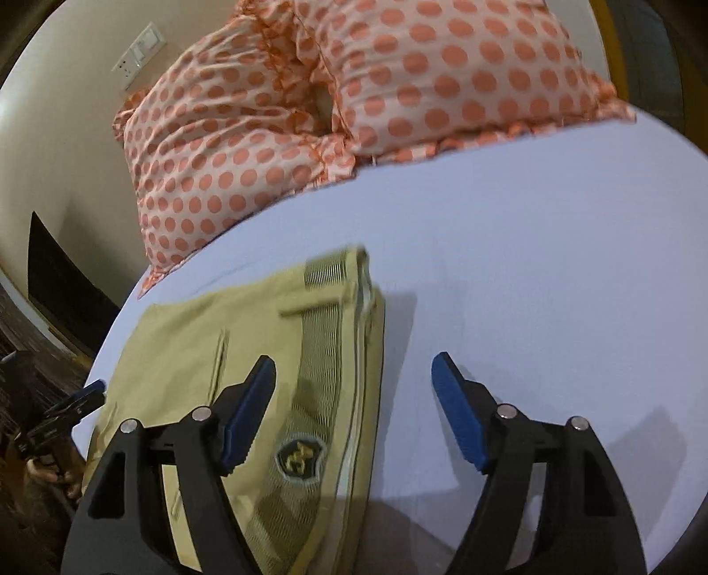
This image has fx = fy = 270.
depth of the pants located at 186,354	17.8 cm.
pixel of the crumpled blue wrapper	Not in frame.
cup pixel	No cup in view.
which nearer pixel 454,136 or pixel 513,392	Pixel 513,392.
